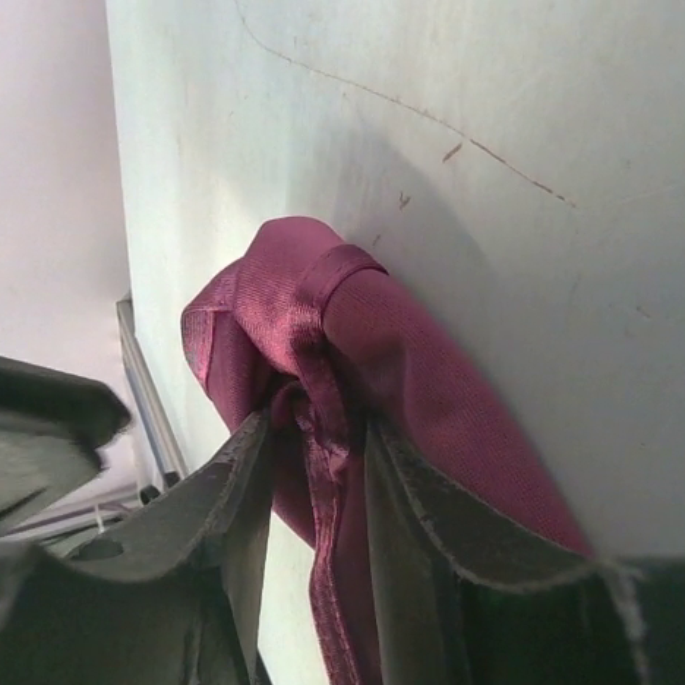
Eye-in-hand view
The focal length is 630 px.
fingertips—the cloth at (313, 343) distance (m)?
0.027
